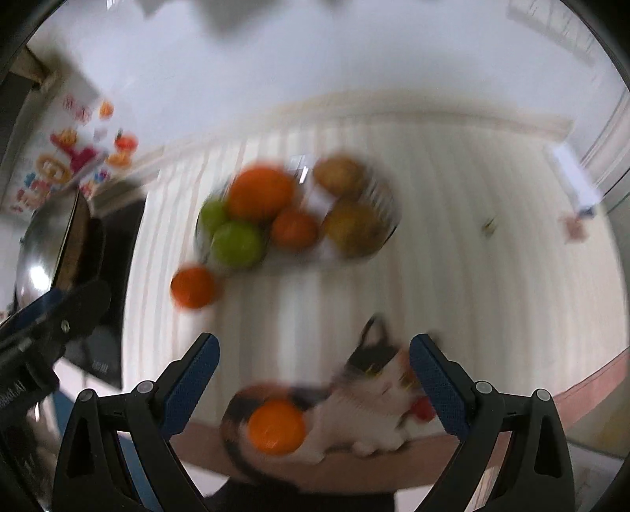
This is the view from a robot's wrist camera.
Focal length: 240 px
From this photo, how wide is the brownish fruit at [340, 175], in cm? Something like 6.3 centimeters.
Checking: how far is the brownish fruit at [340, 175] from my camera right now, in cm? Around 25.8 centimeters.
